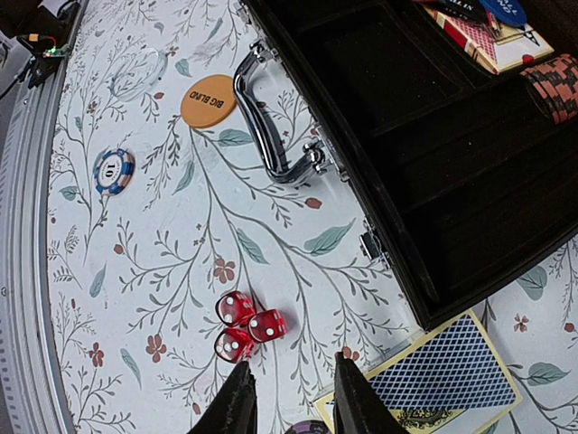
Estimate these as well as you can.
Q1. After a quarter turn to the right, which edge would the blue disc @ (507, 11) be closer to, the bottom or top?
Options: top | bottom
A1. bottom

Q2. Going straight to the blue disc @ (507, 11) from the orange disc @ (209, 101), does the wrist move toward the image's right or left side?
Options: right | left
A2. right

